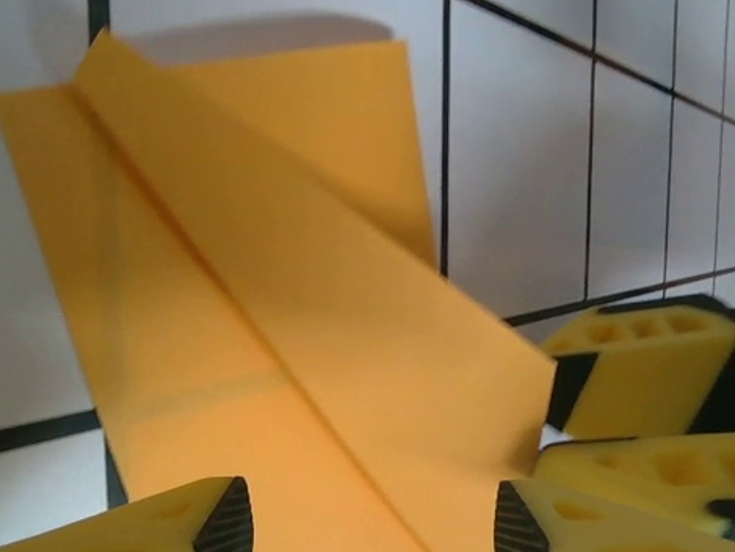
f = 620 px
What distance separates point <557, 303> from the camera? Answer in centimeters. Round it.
I'd say 24 centimeters.
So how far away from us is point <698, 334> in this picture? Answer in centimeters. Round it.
About 17 centimeters.
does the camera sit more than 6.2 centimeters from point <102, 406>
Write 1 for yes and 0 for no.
1
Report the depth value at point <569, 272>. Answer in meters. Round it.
It's about 0.24 meters away.
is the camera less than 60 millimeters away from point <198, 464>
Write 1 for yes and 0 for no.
0
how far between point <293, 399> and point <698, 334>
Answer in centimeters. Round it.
Around 11 centimeters, point to point.
